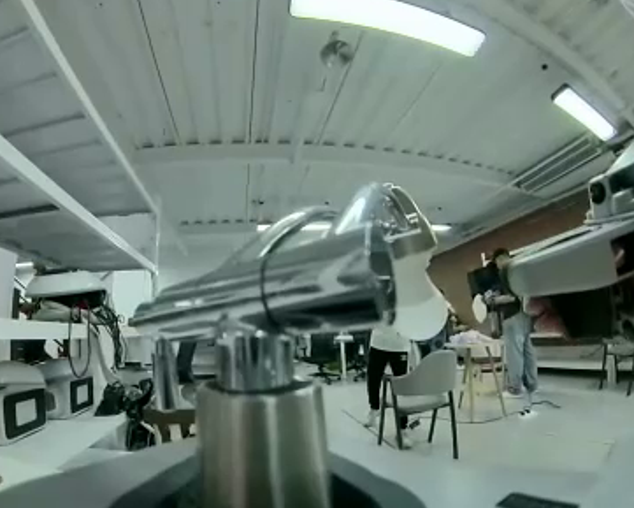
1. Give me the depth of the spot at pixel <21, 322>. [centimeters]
It's roughly 38.2 centimeters from the lens.
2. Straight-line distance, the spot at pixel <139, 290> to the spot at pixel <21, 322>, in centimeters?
486.2 centimeters or so.
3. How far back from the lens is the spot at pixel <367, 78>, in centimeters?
It's about 204.3 centimeters away.
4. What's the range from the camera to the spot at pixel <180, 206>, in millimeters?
3539 millimeters, roughly.
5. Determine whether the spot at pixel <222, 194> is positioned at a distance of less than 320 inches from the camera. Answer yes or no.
Yes
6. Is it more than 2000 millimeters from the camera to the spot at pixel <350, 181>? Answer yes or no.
Yes
